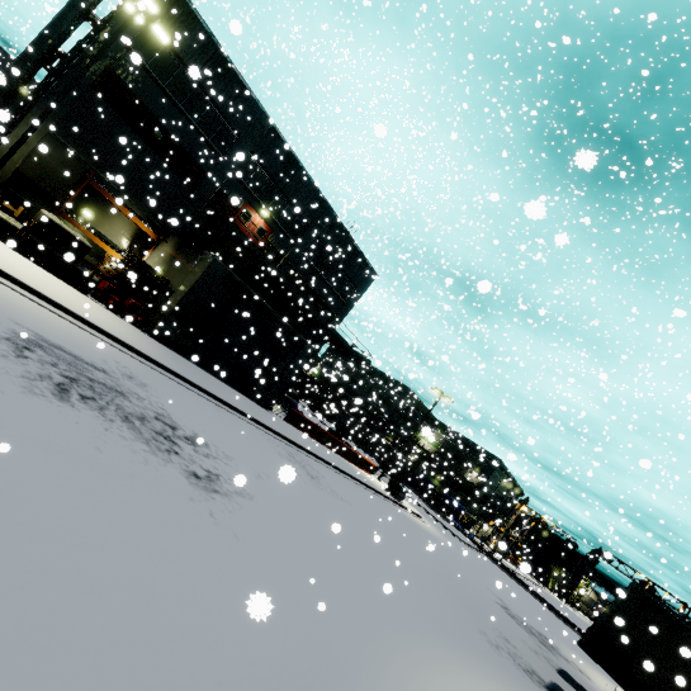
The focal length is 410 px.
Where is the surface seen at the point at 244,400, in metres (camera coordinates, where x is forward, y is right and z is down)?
(21.91, -5.62, 3.04)

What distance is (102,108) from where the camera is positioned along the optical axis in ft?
69.0

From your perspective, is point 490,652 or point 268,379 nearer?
point 490,652

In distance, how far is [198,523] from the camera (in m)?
6.64

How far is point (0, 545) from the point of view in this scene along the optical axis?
11.6 feet

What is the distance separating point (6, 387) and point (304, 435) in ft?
19.5

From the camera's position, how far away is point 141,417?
30.1 feet

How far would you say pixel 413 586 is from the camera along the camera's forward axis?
13045 mm

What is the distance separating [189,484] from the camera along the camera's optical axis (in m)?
7.74

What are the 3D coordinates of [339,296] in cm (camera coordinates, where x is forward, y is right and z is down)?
(3649, -66, -433)

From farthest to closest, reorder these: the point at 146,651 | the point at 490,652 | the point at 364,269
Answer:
the point at 364,269 → the point at 490,652 → the point at 146,651

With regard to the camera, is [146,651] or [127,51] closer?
[146,651]

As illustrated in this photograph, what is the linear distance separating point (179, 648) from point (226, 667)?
0.61 m

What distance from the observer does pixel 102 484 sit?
560 centimetres

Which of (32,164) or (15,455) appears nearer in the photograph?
(15,455)

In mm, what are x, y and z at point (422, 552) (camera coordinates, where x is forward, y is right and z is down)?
(20400, 3872, 10511)

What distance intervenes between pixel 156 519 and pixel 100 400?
3832 millimetres

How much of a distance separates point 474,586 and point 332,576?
17544 mm

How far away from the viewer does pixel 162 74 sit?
22.4m

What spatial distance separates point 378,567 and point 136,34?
27.1m

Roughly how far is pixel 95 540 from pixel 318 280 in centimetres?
3087

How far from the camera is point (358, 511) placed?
17.9m

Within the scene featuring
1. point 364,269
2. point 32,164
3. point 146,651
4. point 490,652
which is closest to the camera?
point 146,651
